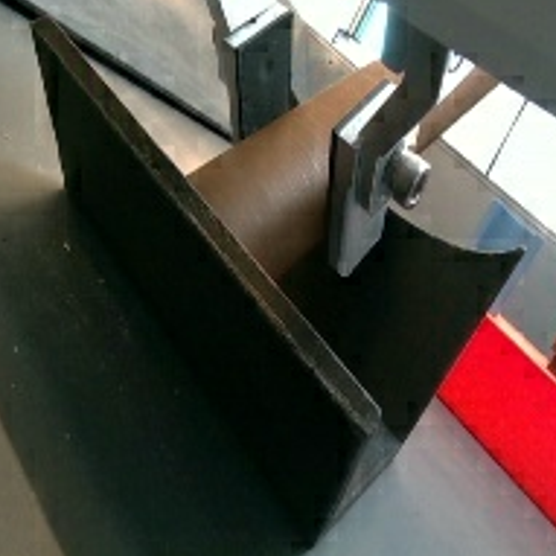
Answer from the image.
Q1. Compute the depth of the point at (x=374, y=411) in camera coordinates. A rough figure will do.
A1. About 3 inches.

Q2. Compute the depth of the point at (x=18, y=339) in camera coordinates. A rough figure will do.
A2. About 4 inches.

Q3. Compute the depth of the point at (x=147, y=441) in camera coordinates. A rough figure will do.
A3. About 4 inches.

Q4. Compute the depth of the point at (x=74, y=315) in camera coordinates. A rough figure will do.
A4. About 4 inches.

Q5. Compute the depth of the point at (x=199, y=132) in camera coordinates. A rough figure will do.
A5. About 16 inches.

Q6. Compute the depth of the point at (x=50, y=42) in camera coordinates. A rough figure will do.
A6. About 5 inches.

